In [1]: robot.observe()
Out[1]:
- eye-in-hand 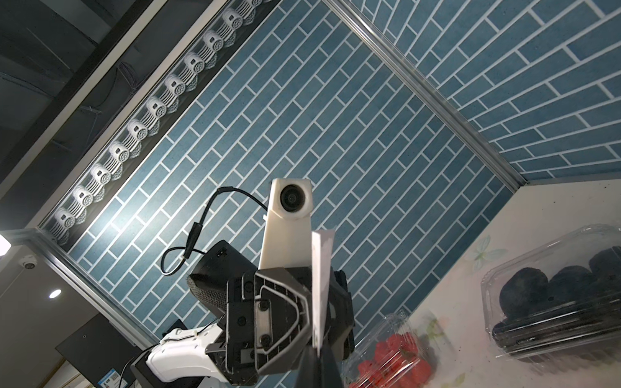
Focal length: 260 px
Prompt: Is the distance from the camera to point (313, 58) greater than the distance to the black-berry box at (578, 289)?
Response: Yep.

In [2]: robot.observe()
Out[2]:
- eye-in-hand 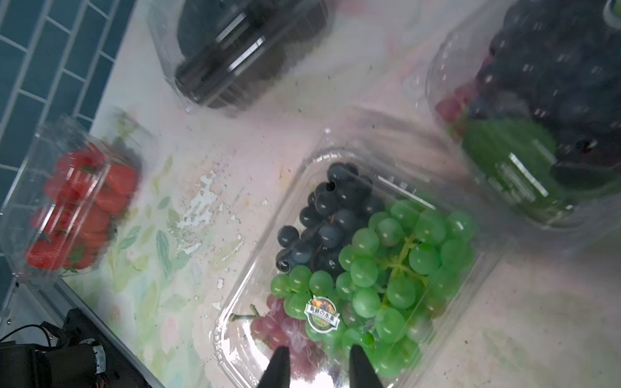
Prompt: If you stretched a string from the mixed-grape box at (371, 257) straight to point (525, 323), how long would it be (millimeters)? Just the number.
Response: 135

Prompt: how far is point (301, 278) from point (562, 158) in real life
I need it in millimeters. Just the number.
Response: 177

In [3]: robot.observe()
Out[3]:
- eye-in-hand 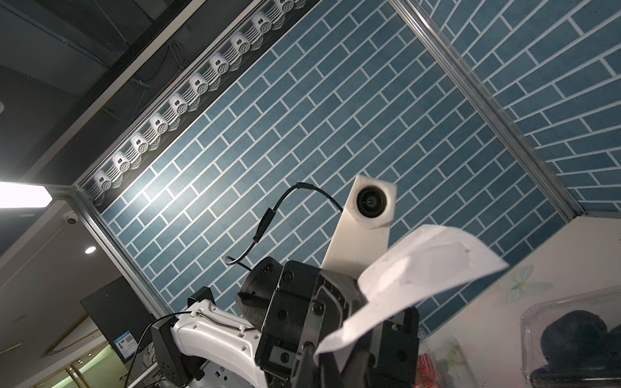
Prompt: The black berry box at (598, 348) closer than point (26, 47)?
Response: Yep.

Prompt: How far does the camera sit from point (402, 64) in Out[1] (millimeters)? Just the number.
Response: 739

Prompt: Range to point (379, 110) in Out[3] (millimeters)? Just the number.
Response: 715

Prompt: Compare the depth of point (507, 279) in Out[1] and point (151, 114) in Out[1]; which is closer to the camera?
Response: point (507, 279) in Out[1]

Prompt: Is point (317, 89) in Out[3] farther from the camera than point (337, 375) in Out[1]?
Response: Yep.

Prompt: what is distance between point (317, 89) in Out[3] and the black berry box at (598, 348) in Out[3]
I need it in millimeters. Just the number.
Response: 696

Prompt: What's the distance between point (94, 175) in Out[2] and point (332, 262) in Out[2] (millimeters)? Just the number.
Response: 352

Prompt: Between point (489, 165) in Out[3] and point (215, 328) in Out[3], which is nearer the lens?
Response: point (215, 328) in Out[3]

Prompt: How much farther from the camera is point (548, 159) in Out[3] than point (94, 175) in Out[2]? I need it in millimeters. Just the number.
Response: 292

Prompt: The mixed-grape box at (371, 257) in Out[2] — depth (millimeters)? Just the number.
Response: 178

